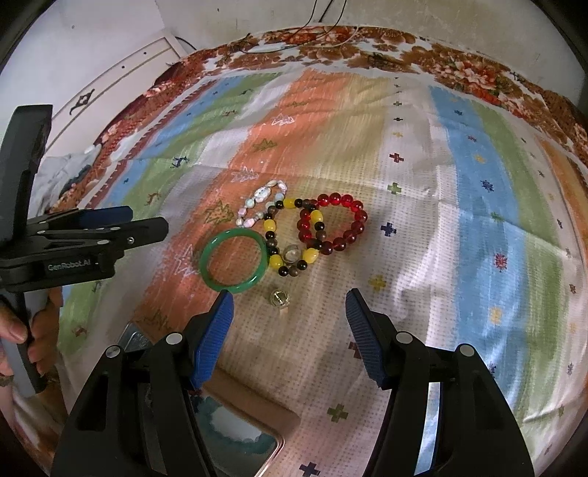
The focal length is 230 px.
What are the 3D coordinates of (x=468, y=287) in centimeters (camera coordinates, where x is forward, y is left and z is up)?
(16.8, -17.0, -4.5)

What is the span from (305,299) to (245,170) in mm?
197

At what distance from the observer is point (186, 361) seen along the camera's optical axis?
66mm

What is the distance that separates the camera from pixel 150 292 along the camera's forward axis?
216mm

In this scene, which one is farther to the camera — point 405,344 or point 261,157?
point 261,157

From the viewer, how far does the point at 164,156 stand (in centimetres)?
36.3

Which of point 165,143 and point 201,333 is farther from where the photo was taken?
point 165,143

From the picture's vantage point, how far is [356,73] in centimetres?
43.4

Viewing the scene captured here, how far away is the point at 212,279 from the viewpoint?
218mm

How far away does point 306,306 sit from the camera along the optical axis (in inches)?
7.57

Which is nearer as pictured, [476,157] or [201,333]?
[201,333]

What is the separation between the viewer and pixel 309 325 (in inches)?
7.22

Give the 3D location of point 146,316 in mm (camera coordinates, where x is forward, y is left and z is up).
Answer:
(202, 162, -84)

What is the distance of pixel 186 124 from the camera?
0.419 m

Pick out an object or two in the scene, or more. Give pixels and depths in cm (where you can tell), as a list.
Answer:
- red bead bracelet (333, 224)
- striped cloth (459, 206): 20.9 cm
- yellow-and-black bracelet (290, 239)
- green bangle (234, 261)
- small gold clasp (280, 298): 19.9 cm
- teal bead bracelet (261, 194)

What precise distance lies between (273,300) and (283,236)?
6.7 cm

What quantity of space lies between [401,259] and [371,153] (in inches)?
6.07

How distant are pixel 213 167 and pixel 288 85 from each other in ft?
0.942
